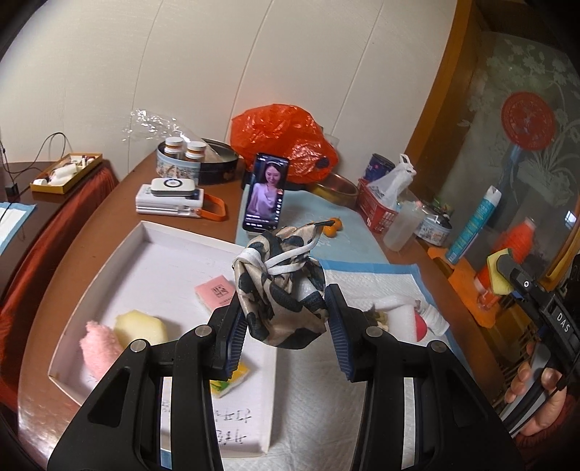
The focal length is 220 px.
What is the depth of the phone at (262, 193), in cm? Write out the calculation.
Actual size ≈ 7.1 cm
Edges: (249, 191), (283, 197)
Size in pixels = √((283 − 249)² + (197 − 191)²) = 35 px
Distance = focal length × actual size / size in pixels = 220 × 7.1 / 35 = 44.6 cm
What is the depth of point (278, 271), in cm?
9.7
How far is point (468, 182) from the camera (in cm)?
98.9
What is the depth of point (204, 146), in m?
0.530
